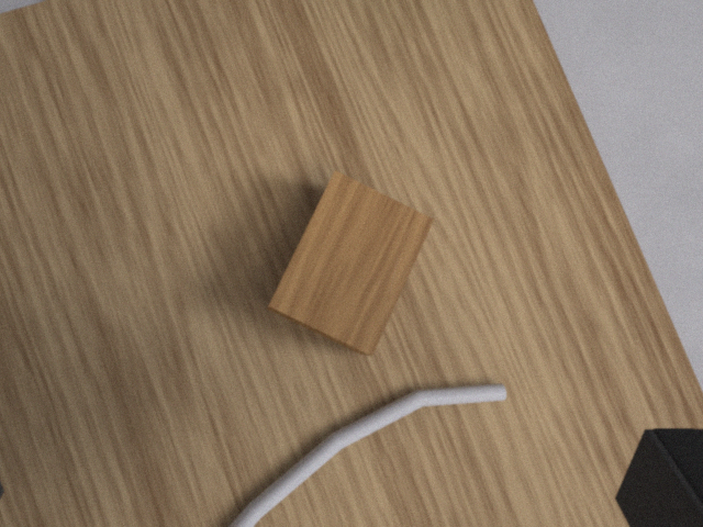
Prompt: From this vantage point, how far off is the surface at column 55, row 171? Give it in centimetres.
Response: 16.1 cm

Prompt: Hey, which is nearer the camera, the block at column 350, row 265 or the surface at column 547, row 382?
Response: The block at column 350, row 265

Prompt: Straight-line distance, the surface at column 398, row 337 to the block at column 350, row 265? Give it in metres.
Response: 0.032 m

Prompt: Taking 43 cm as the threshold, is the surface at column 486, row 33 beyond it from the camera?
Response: No

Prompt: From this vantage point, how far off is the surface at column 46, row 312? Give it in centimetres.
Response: 15.6 cm

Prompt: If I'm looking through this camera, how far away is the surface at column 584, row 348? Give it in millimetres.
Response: 182 mm

